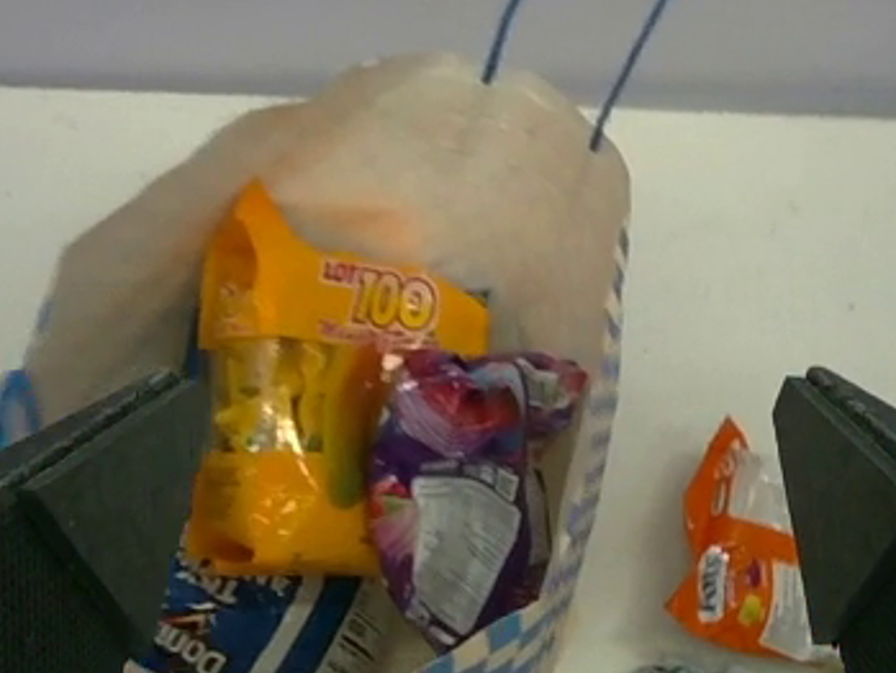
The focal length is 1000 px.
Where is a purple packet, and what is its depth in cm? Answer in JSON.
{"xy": [458, 499], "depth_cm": 42.9}
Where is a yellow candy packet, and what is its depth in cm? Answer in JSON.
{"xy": [299, 319], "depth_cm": 44.5}
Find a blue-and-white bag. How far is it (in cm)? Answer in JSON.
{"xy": [453, 165], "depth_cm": 53.2}
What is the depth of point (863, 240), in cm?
79.9
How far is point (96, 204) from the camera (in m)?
0.643
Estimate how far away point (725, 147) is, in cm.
81.7
